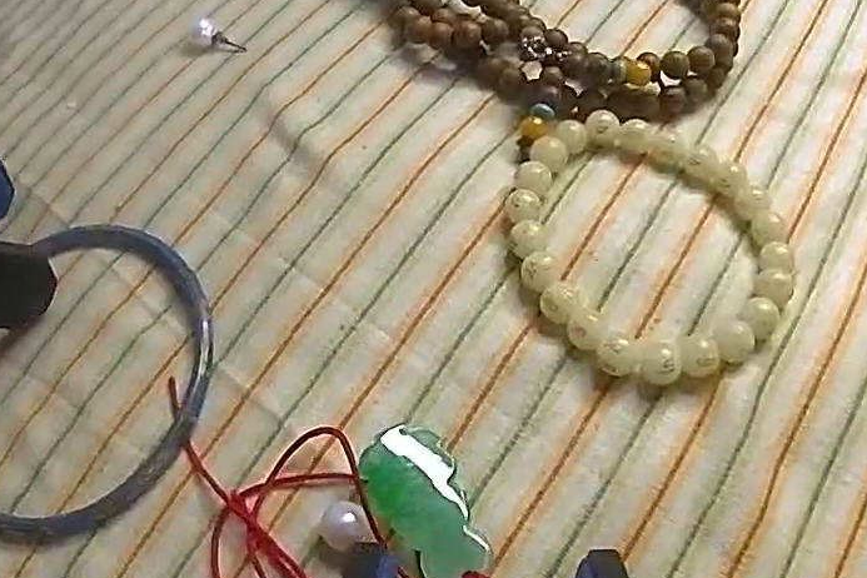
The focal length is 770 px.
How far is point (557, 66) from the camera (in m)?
0.168
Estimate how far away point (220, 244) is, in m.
0.157
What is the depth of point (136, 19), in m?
0.190
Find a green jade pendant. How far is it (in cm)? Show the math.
Pixel: (408, 468)
Opposite edges: (385, 532), (461, 494)
Size in pixels = sqrt((461 - 385)^2 + (532 - 494)^2) = 85 px
Physical size ≈ 1.5 cm
Distance from the camera = focal length * physical size / size in pixels = 770 * 1.5 / 85 = 13.6 cm
